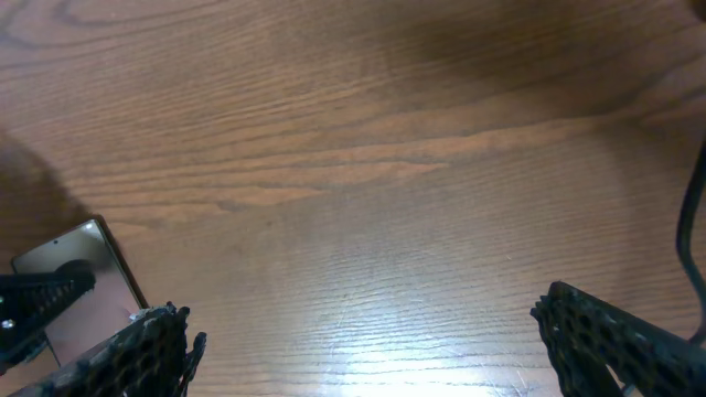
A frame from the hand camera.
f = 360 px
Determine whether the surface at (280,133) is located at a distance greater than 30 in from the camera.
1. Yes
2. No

2. No

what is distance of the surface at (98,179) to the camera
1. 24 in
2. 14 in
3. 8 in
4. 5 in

2. 14 in

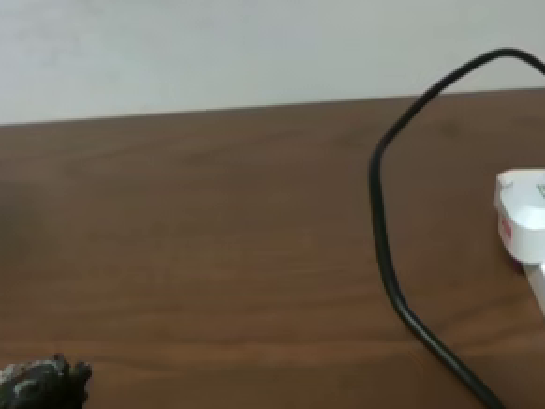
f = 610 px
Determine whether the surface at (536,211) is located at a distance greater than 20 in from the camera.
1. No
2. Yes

1. No

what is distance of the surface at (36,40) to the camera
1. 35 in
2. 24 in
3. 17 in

2. 24 in

